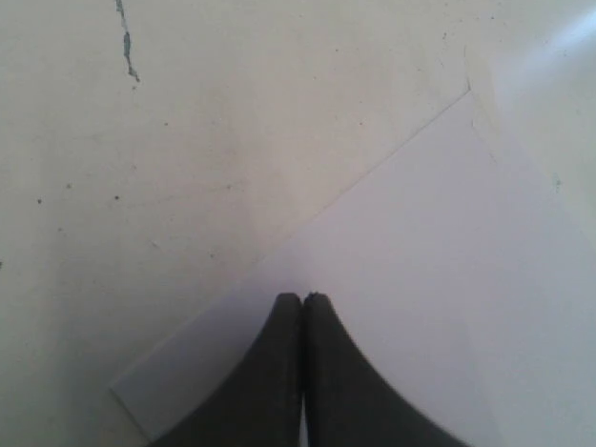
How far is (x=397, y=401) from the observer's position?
73mm

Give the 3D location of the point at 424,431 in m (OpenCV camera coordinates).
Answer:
(0.018, 0.029, 0.068)

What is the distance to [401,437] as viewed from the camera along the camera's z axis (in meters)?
0.064

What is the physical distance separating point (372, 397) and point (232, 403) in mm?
22

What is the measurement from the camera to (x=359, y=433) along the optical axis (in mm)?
65

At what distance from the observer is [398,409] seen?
0.073 metres

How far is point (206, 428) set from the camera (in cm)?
6.6

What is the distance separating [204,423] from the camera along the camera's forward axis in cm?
6.7

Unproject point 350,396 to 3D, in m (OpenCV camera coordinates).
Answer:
(0.008, 0.027, 0.075)

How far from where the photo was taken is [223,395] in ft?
0.245

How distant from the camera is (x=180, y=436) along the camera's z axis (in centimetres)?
6.5

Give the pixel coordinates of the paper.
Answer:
(450,283)
